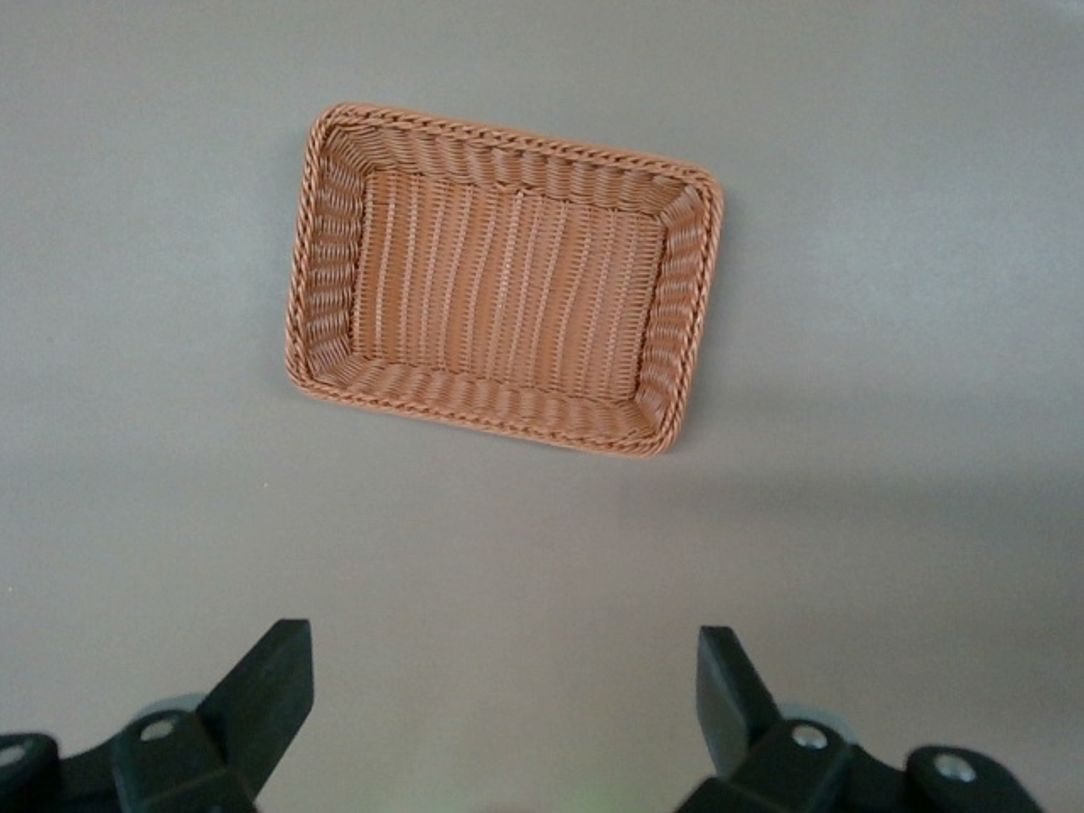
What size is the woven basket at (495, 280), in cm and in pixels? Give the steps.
Actual size ≈ 34.1 cm
Edges: (296, 243), (701, 318)
Apparent size = √((701 - 296)² + (318 - 243)²) = 412 px
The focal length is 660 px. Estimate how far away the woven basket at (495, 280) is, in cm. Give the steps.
Distance from the camera = focal length × actual size / apparent size = 660 × 34.1 / 412 = 54.6 cm
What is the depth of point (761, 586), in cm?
64.4
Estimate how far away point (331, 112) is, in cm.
52.8
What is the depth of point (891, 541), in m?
0.633
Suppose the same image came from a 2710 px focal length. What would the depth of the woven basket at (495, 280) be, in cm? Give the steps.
Distance from the camera = focal length × actual size / apparent size = 2710 × 34.1 / 412 = 224.3 cm
